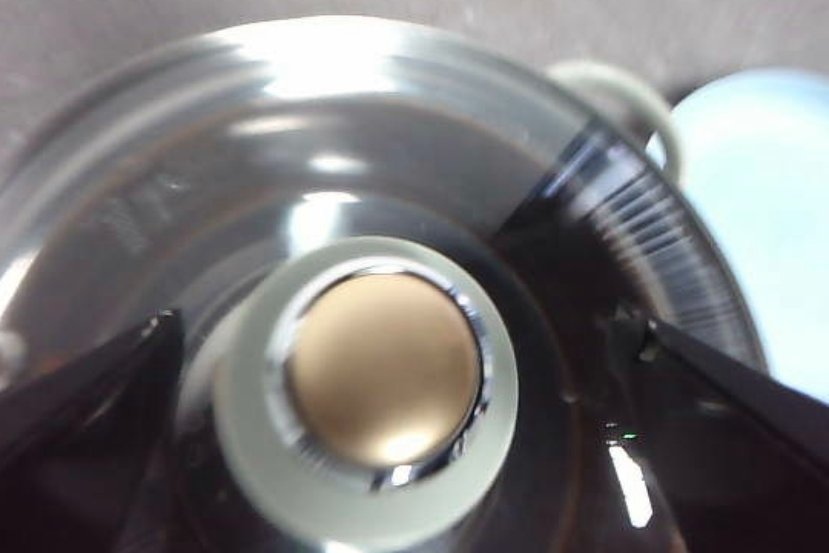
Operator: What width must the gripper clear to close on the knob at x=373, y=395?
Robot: It's about 38 mm across.
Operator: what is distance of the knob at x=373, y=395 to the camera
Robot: Around 134 mm.
